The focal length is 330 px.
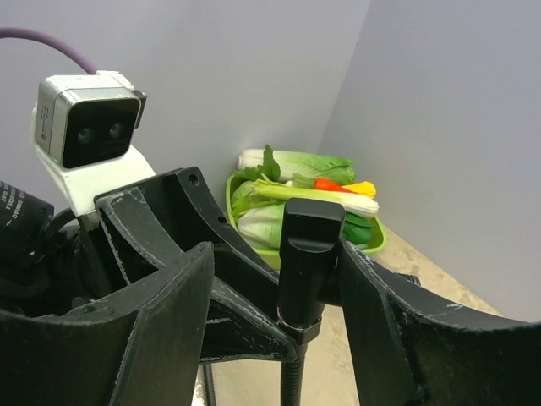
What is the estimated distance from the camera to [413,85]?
29.90 inches

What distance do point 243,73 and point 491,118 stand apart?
51.2 cm

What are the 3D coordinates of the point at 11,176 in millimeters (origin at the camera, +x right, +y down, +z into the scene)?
(-402, -48, 497)

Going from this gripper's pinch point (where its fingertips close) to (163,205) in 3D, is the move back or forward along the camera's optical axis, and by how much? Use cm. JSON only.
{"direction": "forward", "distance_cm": 5.4}

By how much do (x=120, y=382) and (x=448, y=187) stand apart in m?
0.831

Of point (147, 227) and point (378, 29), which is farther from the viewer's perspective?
point (378, 29)

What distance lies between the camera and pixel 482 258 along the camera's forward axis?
0.762m

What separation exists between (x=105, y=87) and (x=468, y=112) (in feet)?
2.402

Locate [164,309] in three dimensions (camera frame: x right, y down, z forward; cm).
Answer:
(-2.9, 2.6, 8.4)

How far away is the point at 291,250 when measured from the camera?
0.429ft

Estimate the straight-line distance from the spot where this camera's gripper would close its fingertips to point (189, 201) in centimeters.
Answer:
7.6

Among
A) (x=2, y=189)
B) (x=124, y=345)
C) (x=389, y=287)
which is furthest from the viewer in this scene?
(x=2, y=189)

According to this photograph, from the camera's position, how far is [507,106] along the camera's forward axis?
64.3 centimetres

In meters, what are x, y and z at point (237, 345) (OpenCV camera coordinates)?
(-0.021, 0.071, 0.172)

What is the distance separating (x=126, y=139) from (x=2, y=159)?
1.384 ft

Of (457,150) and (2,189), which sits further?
(457,150)

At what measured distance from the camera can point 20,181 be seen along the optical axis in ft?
1.671

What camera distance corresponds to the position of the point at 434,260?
0.848 m

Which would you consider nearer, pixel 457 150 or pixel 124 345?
pixel 124 345

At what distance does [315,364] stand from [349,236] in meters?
0.272

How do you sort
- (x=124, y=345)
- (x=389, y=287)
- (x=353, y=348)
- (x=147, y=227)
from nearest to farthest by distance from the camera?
1. (x=124, y=345)
2. (x=389, y=287)
3. (x=353, y=348)
4. (x=147, y=227)

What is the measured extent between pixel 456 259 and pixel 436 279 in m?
0.070

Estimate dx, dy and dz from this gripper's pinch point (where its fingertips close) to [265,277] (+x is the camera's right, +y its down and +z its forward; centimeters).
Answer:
(-0.6, 2.2, 4.1)

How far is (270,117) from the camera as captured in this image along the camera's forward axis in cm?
79.6

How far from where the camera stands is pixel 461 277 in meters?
0.810

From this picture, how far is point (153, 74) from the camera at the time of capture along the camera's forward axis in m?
0.548

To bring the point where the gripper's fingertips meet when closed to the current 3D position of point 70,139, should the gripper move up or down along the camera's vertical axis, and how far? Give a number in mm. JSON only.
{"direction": "up", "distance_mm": 51}
